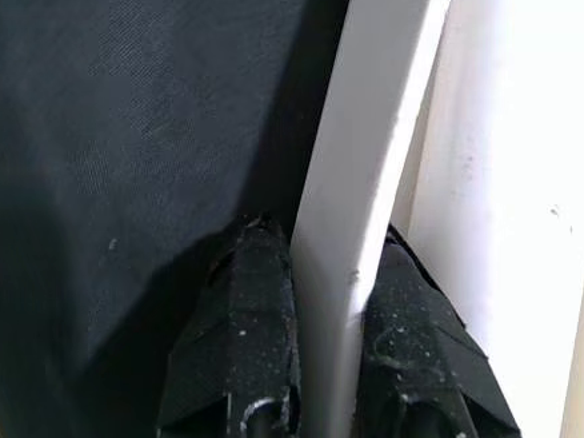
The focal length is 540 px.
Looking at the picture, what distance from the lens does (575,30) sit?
0.098m

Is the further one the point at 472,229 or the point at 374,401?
the point at 472,229

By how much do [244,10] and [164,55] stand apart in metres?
0.018

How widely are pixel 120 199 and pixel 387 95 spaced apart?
5.0cm

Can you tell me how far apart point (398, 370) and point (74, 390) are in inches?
2.35

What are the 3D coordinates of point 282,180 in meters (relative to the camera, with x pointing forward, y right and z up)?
(0.102, -0.002, 0.007)

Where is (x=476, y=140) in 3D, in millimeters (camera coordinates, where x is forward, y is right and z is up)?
(92, 31, 13)

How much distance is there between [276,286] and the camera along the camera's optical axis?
74 mm

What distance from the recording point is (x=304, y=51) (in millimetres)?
105

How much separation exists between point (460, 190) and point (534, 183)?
0.49 inches

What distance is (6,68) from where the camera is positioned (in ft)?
0.292

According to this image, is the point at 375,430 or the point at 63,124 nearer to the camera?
the point at 375,430

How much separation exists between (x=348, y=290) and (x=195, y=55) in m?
0.055

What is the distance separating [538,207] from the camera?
9.3 centimetres

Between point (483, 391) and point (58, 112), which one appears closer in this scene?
point (483, 391)

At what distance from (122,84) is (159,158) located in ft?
0.049

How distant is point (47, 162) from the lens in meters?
0.091

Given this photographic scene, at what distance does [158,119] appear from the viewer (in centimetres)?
9.8

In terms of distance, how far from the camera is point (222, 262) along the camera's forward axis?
0.275 ft

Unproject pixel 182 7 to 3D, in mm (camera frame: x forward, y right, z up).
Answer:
(98, -21, 40)

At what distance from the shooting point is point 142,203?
9.7cm
